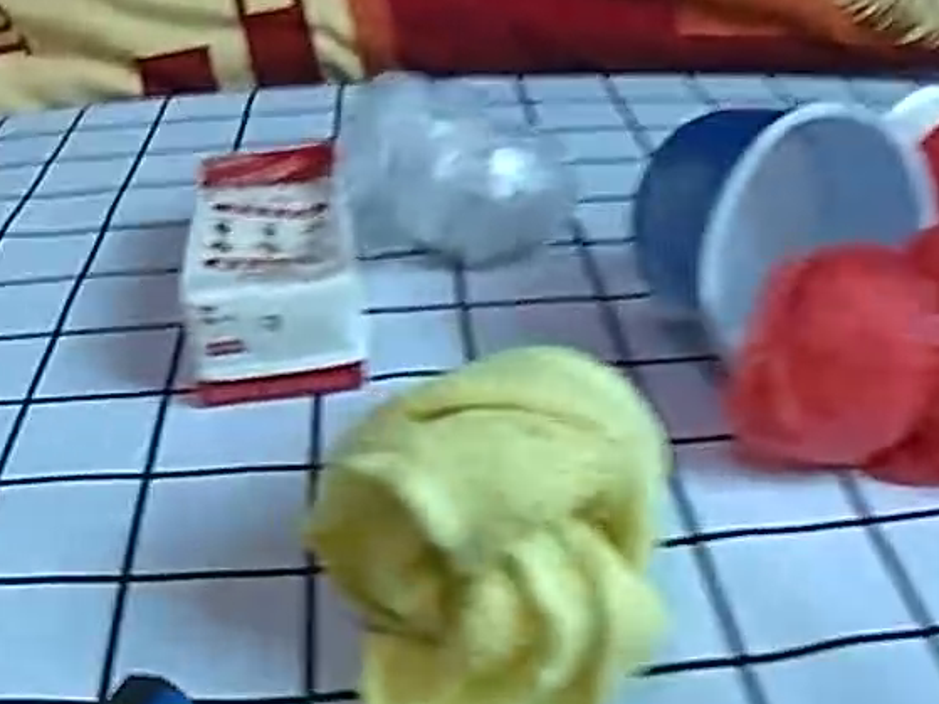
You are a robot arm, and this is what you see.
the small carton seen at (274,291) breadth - 49 millimetres.
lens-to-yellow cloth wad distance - 177 millimetres.
